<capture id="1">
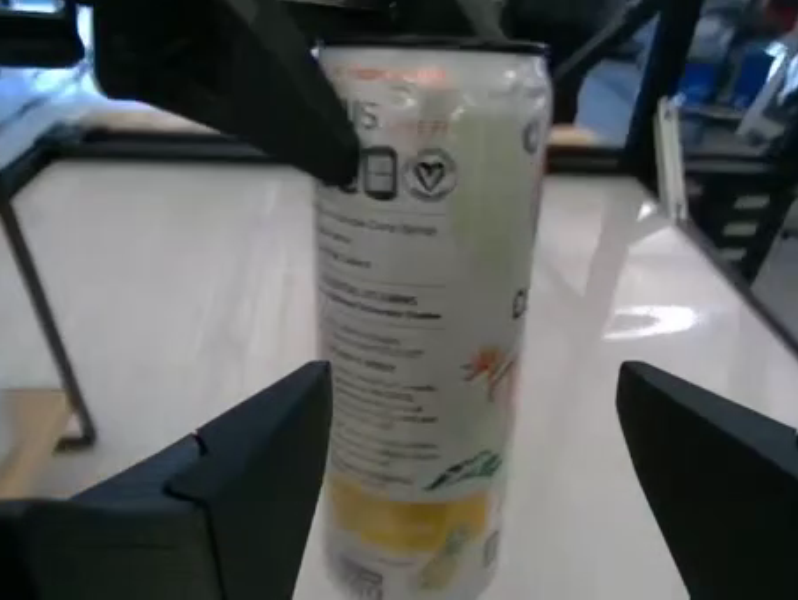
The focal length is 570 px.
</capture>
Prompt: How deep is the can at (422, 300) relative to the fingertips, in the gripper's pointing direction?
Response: 31 mm

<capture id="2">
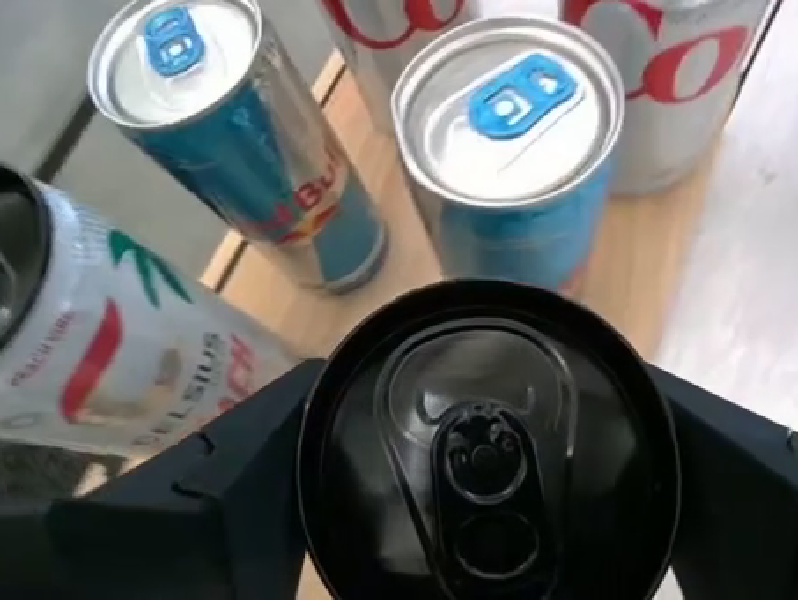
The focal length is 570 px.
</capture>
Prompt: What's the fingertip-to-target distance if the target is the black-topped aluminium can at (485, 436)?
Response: 29 mm

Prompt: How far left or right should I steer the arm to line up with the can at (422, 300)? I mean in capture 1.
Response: left: 11 mm

